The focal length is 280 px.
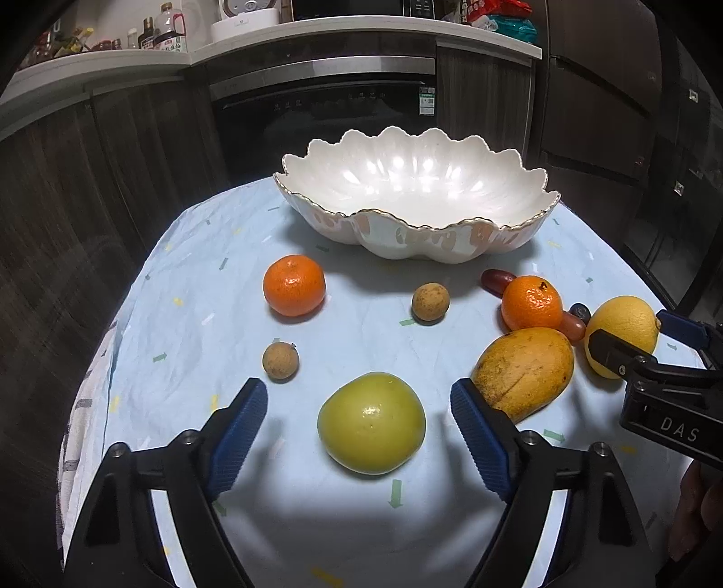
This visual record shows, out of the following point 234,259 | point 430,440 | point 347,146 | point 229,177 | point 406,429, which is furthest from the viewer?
point 229,177

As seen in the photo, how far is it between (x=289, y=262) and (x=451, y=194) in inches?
9.51

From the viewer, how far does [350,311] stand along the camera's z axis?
0.655 feet

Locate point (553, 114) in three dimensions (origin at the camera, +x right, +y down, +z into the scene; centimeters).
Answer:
(57.7, -56.8, 51.2)

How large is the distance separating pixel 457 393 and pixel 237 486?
122mm

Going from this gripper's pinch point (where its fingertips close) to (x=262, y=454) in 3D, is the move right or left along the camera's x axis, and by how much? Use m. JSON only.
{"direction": "left", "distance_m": 0.052}

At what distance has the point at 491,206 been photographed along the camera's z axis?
28.4 centimetres

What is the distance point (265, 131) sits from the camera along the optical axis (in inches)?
23.57

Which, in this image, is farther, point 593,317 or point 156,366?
point 156,366

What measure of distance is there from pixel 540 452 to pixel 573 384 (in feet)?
0.390

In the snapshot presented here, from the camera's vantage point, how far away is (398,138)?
1.136ft

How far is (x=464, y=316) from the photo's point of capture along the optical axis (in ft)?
0.623

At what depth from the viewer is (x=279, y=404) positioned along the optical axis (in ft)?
0.496

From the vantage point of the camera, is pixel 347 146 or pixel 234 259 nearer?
pixel 234 259

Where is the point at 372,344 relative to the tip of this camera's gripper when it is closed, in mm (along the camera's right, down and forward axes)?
(9, -10, 48)

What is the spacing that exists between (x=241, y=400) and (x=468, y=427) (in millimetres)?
86

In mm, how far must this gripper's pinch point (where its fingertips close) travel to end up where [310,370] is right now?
47

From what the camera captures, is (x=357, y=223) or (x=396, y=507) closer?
(x=396, y=507)

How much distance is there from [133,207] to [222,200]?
173 mm

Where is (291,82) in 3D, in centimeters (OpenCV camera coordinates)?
(-16.6, -56.0, 50.9)

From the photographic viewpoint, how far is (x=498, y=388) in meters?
0.123

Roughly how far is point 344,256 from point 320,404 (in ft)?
0.458

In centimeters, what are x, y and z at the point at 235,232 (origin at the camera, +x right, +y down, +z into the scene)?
(-14.1, -8.5, 29.0)

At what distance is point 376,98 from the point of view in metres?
0.571

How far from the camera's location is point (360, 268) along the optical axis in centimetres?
23.3

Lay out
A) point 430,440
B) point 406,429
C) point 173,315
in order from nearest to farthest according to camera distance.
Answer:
point 406,429
point 430,440
point 173,315

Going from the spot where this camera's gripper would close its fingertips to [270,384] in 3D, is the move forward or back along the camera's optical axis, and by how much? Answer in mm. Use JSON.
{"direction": "forward", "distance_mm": 30}
